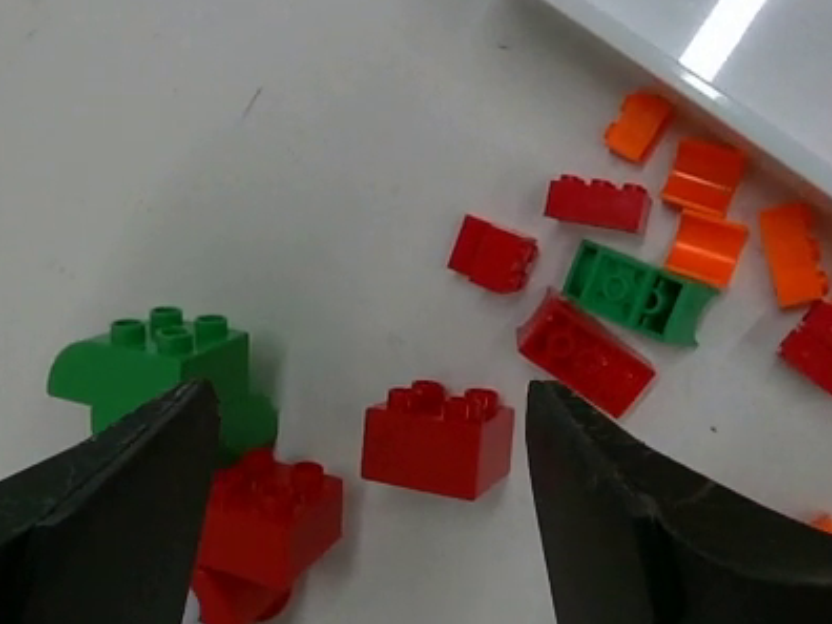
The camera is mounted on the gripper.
In the camera image, which way should you not move to go from the green lego at (608, 284) toward the green brick at (122, 368), left or right? Format: JSON
Answer:
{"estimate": "right"}
If the image were flipped vertically, which would be further left, the green brick at (122, 368) or the green lego at (608, 284)? Format: JSON
Answer:
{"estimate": "the green brick"}
